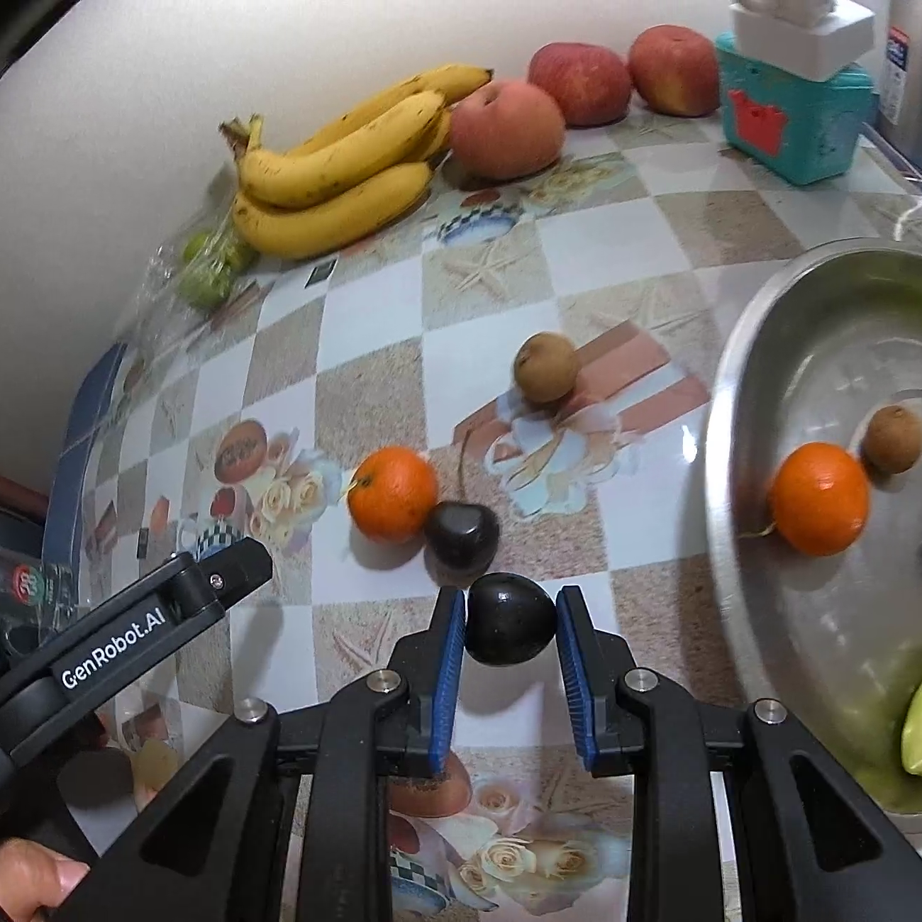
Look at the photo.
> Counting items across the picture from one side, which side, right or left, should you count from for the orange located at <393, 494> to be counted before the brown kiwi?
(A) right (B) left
(B)
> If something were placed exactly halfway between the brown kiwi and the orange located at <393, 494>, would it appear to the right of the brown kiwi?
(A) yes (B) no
(B)
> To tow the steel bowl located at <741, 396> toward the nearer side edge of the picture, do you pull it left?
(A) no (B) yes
(A)
